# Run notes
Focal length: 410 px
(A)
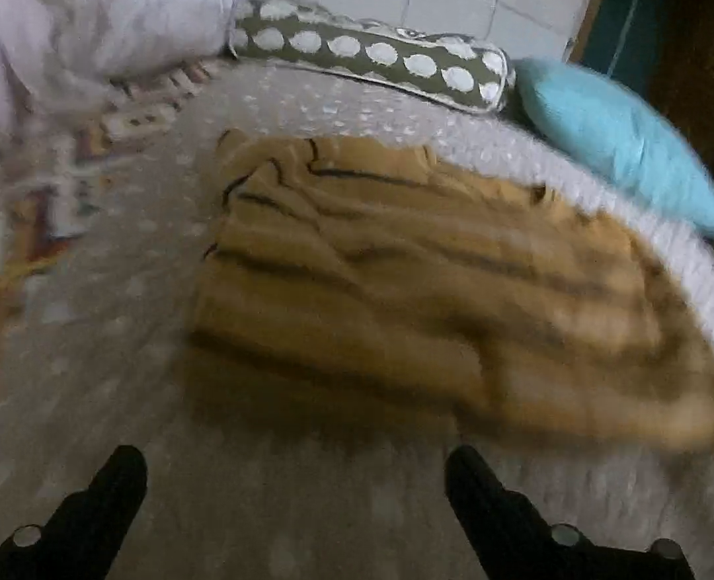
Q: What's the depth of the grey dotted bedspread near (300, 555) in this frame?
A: 12.6 cm
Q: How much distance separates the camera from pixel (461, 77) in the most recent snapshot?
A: 49.1 cm
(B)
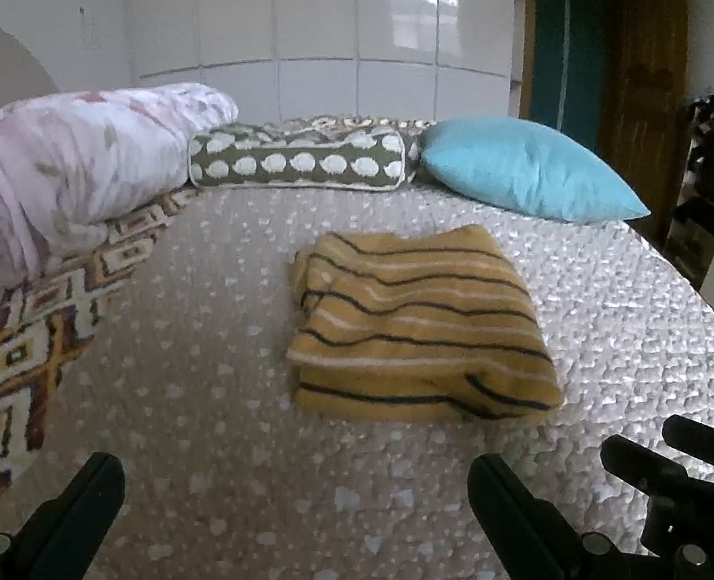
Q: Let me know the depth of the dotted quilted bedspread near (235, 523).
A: 20.7 cm
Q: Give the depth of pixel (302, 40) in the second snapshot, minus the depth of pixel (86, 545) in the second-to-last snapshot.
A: 184.3 cm
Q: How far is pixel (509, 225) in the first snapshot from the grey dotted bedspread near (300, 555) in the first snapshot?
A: 21.6 cm
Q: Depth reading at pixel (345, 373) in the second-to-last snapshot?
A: 15.4 cm
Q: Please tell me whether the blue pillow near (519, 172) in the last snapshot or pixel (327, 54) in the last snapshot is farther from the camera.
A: Pixel (327, 54) in the last snapshot
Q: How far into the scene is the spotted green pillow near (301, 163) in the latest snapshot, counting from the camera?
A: 67.7 cm
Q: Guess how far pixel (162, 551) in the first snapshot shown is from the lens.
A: 11.1 cm
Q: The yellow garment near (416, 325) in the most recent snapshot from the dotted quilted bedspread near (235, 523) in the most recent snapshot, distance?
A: 18.9 cm
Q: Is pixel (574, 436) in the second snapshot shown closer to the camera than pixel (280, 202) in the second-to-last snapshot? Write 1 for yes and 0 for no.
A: 0
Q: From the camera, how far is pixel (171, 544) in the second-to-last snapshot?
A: 11.4 cm
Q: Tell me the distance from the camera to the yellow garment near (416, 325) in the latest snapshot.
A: 30.4 cm
